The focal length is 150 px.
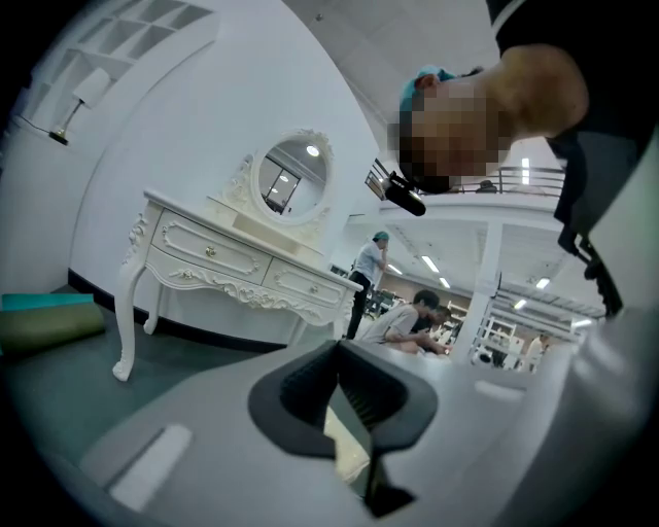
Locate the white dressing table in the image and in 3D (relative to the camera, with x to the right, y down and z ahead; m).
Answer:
[238, 261], at (-0.310, -0.010, 0.470)

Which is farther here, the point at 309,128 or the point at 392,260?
the point at 392,260

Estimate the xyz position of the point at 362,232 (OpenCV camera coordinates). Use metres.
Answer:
(0.940, -1.001, 4.619)

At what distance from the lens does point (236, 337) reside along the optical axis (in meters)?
0.856

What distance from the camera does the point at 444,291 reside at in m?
5.551

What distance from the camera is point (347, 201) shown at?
1131 mm

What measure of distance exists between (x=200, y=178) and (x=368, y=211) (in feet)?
11.013

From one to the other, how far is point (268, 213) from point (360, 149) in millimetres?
942

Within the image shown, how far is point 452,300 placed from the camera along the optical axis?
17.122 feet

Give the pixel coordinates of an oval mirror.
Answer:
(291,177)

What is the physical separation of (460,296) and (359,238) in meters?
4.655

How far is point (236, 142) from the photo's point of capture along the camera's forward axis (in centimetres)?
63.8

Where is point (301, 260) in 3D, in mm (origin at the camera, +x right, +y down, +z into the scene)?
(-117, -15, 580)

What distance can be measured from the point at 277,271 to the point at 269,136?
32.14 inches

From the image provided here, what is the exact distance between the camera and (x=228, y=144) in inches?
24.33

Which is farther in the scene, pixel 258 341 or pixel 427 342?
pixel 427 342

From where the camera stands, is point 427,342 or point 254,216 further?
point 427,342

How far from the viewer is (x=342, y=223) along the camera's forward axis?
3.749ft

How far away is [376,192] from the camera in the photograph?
3.284 metres
